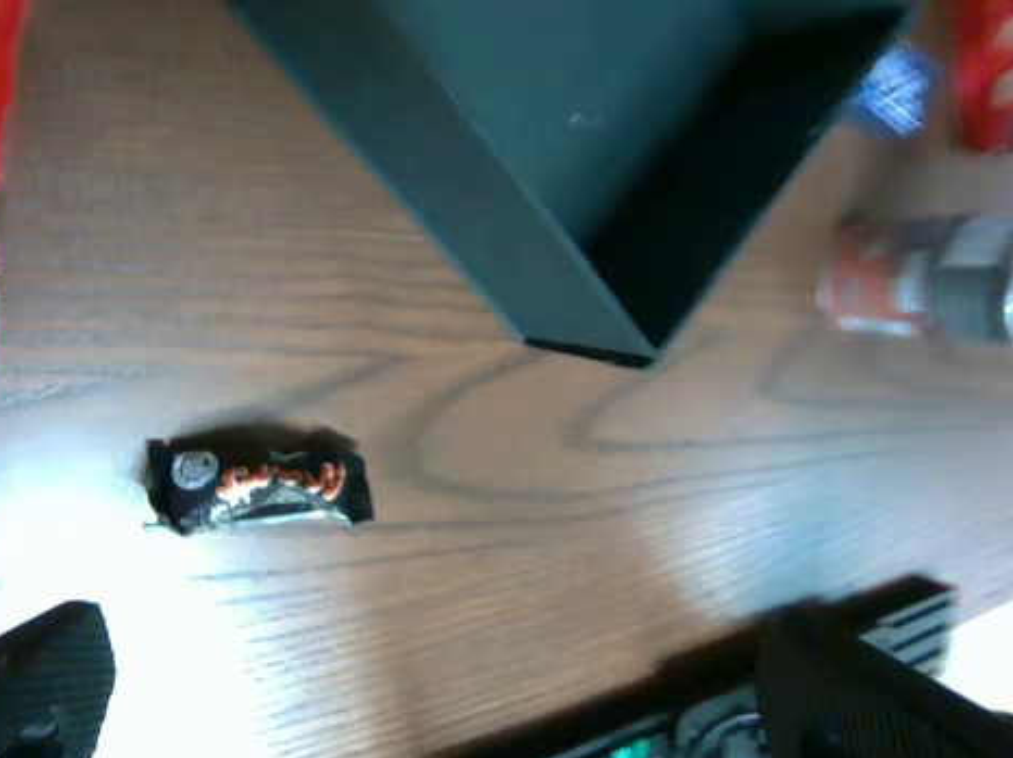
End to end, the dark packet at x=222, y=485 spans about 8cm.
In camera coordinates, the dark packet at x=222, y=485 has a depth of 24cm.
